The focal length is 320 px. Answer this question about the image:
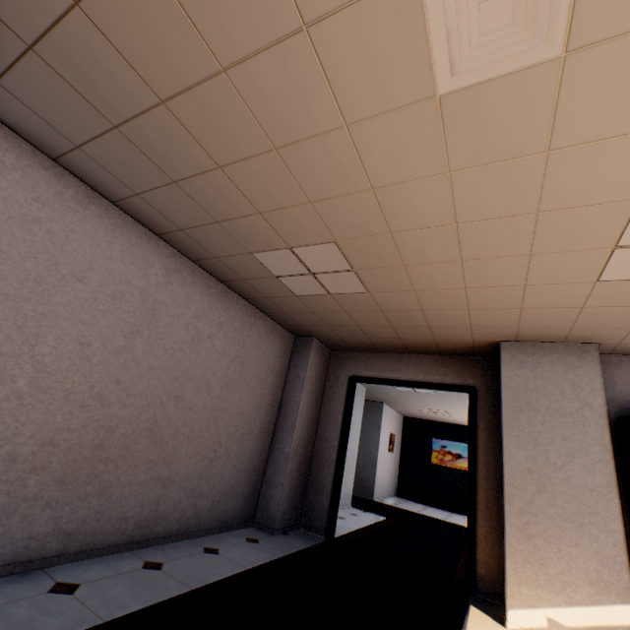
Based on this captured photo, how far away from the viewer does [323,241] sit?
2.90m

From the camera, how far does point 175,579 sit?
2723 mm

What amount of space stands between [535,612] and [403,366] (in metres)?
3.13

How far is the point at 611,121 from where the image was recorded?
153 cm

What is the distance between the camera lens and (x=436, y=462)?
12.0 meters

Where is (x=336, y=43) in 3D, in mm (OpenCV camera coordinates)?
(98, -1253, 1455)

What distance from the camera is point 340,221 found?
2.60 m

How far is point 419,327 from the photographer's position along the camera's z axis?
429 centimetres

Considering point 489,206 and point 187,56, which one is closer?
point 187,56

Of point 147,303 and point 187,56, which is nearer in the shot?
point 187,56

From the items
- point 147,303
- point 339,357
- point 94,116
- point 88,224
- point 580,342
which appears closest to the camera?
point 94,116

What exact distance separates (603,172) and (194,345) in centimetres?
387

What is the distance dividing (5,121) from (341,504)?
8.31m

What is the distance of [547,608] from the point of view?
3.03 m

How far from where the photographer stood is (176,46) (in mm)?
1600

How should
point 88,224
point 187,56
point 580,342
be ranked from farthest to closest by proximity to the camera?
point 580,342 > point 88,224 > point 187,56

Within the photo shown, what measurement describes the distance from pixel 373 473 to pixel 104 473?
29.3 feet

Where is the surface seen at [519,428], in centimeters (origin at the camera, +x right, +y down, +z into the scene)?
(241, 134, 371)

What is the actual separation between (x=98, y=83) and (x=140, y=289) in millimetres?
1824

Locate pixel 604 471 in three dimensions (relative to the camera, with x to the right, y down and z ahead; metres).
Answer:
(2.99, 1.61, 3.25)

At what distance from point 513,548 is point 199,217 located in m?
4.63

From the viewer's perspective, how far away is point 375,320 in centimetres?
436

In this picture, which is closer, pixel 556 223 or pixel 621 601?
pixel 556 223
